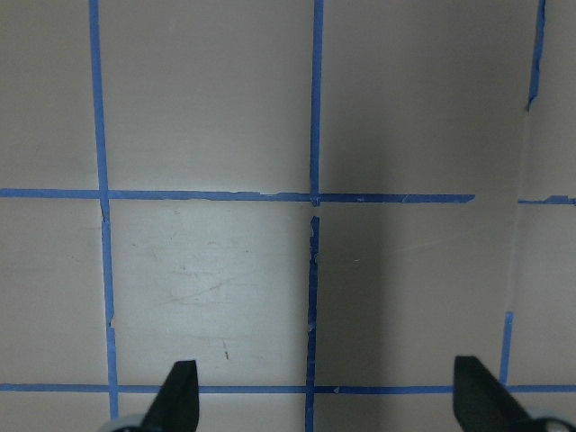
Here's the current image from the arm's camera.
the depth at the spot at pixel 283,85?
Looks like 46.2 cm.
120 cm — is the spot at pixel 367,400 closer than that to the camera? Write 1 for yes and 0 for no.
1
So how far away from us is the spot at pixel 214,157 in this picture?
That's 47.2 cm.
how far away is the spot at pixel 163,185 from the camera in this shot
Maybe 47.6 cm.
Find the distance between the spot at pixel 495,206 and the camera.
The camera is 48.9 cm from the spot at pixel 495,206.
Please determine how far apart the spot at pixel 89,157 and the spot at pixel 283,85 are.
Roughly 23.3 cm.
